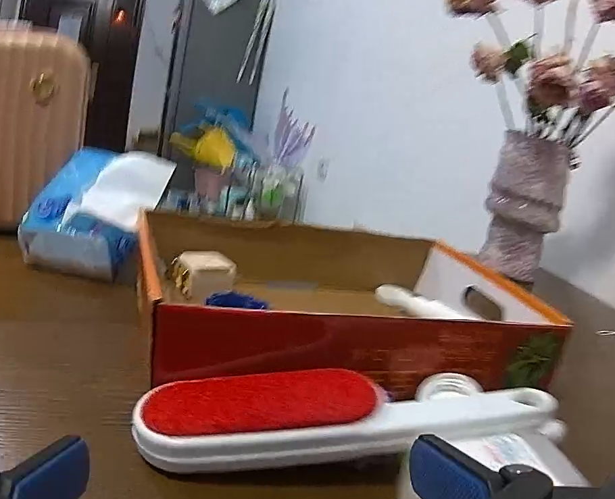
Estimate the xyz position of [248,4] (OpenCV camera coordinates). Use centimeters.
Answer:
(-33.1, -156.7, 292.6)

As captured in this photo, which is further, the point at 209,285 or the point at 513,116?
the point at 513,116

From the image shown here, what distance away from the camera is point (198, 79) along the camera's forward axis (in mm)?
2969

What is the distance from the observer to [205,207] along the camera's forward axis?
9.207 feet

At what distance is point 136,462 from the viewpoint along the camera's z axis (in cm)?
22.9

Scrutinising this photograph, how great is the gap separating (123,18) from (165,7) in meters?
0.401

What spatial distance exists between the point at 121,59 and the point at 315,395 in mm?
4740

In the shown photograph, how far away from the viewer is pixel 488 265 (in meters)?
0.812

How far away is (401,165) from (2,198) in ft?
4.218

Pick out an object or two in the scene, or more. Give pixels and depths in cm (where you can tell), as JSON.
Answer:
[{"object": "white bottle", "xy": [511, 460]}, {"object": "lint brush", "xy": [274, 419], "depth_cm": 23.3}, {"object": "small beige block", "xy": [203, 274], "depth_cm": 43.7}]

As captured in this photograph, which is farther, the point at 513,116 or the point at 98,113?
the point at 98,113

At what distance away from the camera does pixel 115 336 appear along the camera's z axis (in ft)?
1.155

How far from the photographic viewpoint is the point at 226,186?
259.3cm

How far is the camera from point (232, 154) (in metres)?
2.651

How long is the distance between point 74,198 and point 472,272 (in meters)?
0.400

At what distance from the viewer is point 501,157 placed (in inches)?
31.31

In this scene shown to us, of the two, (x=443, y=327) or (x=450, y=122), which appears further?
(x=450, y=122)

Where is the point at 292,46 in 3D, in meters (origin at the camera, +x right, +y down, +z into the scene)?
(-0.056, -1.112, 2.601)
